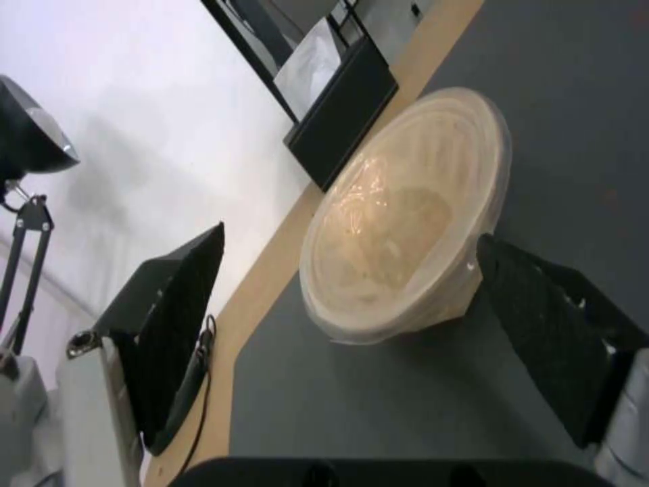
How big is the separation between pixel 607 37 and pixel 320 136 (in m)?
0.393

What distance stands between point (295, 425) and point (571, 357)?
0.822 feet

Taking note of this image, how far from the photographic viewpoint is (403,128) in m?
0.277

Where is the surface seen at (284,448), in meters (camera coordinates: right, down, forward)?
(-0.034, 0.134, 0.288)

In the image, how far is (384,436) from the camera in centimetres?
21.4

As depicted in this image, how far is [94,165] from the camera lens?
2.157 ft

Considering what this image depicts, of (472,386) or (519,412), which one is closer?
(519,412)

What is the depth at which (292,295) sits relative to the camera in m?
0.455

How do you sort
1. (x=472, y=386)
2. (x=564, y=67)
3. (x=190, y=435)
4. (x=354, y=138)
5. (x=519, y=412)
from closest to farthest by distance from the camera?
(x=519, y=412) < (x=472, y=386) < (x=564, y=67) < (x=190, y=435) < (x=354, y=138)

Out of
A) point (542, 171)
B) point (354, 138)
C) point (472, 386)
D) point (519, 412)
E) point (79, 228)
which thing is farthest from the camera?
point (79, 228)

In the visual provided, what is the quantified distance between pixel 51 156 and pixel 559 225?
2.040ft

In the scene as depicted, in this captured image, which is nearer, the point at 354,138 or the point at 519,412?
the point at 519,412

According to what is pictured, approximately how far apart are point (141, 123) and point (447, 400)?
0.689m

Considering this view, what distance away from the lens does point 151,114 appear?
0.659 metres

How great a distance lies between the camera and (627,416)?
0.225 ft

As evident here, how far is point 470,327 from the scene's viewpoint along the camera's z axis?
205 mm

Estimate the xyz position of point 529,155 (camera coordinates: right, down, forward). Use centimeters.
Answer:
(15.1, -5.0, 24.1)

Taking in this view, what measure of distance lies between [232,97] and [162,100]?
13.6cm

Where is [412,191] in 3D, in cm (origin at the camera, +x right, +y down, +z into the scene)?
(7.0, -3.2, 26.1)

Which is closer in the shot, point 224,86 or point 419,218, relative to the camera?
point 419,218

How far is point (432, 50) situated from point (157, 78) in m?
0.521

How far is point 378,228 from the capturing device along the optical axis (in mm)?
275

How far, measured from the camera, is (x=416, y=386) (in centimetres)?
21.5
